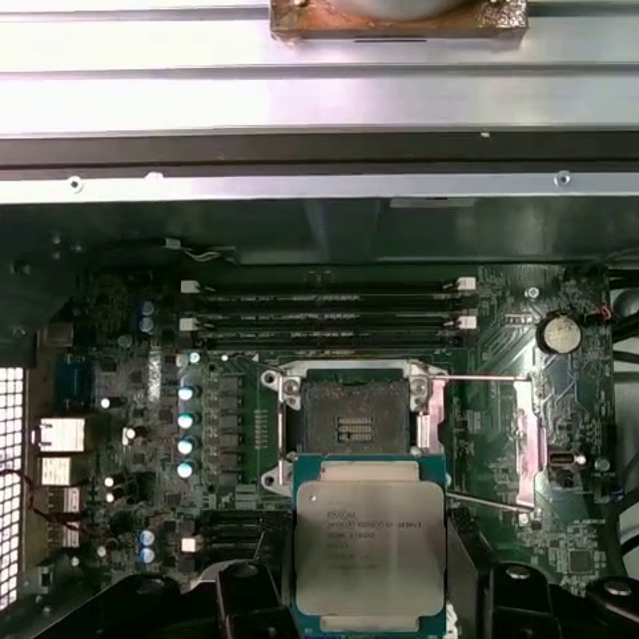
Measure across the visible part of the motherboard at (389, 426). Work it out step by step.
Physical size ~ 28.2 cm
Endpoints: (74, 422), (613, 429)
Apparent size = sqrt((613 - 74)**2 + (429 - 422)**2) = 539 px
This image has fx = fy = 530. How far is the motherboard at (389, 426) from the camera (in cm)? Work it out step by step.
Distance from the camera = focal length * physical size / apparent size = 530 * 28.2 / 539 = 27.7 cm
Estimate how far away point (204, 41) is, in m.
0.319
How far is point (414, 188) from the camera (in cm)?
14.8
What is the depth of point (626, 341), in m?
0.307
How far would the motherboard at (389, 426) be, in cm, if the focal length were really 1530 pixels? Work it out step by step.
Distance from the camera = focal length * physical size / apparent size = 1530 * 28.2 / 539 = 80.0 cm
